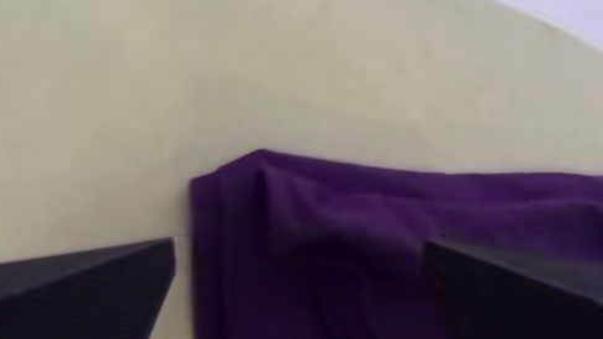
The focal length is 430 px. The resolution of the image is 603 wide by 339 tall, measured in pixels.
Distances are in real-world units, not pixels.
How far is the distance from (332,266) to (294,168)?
0.050m

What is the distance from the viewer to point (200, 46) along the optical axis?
218 mm

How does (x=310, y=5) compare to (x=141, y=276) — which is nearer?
(x=141, y=276)

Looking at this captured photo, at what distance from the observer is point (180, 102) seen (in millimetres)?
204

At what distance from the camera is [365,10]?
0.277m

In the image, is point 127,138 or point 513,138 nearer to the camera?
point 127,138

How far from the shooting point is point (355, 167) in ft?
0.714

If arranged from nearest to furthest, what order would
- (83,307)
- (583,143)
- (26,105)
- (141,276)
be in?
(83,307) → (141,276) → (26,105) → (583,143)

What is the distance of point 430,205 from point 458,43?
0.156 metres

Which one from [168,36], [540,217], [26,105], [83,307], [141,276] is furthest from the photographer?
[540,217]

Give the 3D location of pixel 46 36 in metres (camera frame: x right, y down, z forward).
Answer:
(-0.132, -0.067, 0.183)

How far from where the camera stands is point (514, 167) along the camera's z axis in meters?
0.291

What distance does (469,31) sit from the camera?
0.322 m

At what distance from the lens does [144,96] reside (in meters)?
0.197

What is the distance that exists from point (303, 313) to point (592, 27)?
73.4 cm

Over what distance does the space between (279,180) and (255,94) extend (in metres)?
0.055

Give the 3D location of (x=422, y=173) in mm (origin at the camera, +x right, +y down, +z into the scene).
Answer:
(69, 3, 238)

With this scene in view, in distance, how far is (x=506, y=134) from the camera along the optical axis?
0.299 meters

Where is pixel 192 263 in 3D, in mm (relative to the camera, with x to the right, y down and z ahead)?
(-48, 42, 183)

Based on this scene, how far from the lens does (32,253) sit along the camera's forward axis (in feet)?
0.507

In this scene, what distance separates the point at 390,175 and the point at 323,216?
52 millimetres

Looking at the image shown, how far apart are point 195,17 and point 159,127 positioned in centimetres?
7.1

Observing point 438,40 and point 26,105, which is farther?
point 438,40
